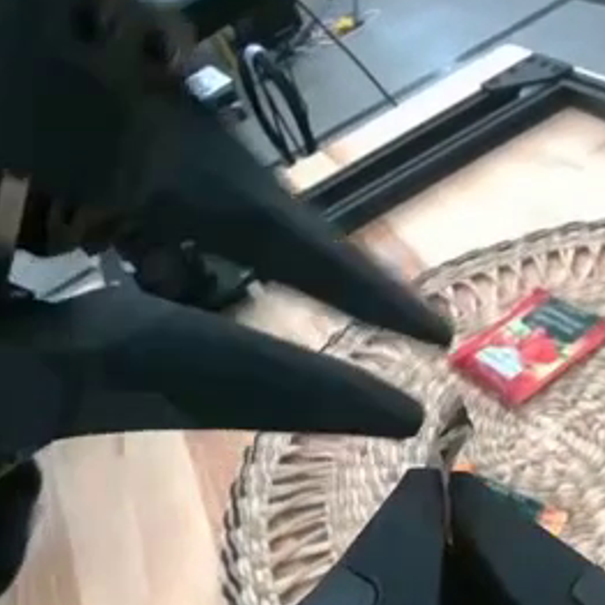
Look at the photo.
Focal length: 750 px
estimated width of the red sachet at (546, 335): 0.073 m
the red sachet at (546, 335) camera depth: 0.426 m
